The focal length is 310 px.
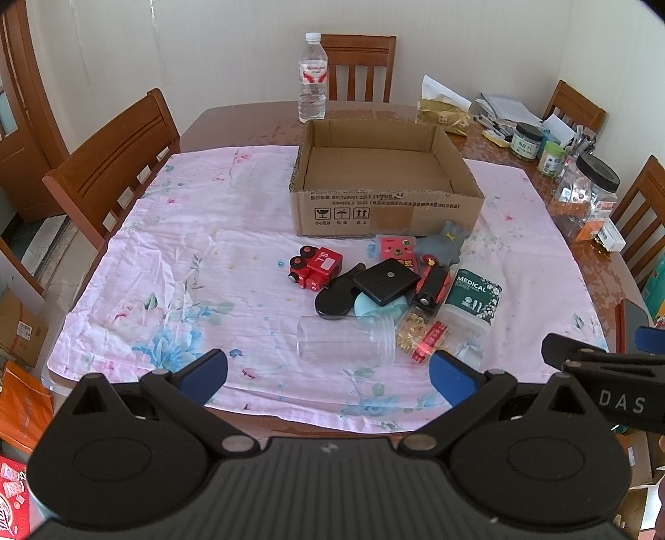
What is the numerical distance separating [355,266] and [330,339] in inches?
3.86

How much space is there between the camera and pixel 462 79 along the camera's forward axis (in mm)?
1178

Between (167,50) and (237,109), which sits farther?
(167,50)

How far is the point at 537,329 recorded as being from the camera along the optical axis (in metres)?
0.322

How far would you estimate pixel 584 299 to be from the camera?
34.6 cm

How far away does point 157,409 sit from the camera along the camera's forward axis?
7.5 centimetres

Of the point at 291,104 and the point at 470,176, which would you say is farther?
the point at 291,104

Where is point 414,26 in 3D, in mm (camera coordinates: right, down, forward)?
(378, -1122, 993)

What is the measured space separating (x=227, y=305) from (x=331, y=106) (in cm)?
62.8

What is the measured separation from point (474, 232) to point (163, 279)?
0.444 metres

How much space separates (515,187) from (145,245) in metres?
0.664

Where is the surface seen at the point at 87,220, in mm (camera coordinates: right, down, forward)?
(-441, -107, 432)

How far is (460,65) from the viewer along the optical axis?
111.7 centimetres

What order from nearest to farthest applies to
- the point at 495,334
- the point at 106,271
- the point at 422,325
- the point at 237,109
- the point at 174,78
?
the point at 422,325 < the point at 495,334 < the point at 106,271 < the point at 237,109 < the point at 174,78

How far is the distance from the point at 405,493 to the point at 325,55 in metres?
0.719

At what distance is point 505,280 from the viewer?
370 mm

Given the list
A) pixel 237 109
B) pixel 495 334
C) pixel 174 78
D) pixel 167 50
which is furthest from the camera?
pixel 174 78

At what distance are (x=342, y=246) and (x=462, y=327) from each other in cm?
18.5

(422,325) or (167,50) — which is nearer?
(422,325)

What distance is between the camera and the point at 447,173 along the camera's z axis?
1.581 ft

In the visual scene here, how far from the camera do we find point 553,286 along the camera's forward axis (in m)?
0.362

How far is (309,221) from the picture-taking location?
390 mm

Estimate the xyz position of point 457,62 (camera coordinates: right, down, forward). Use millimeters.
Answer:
(608, -1028, 1106)
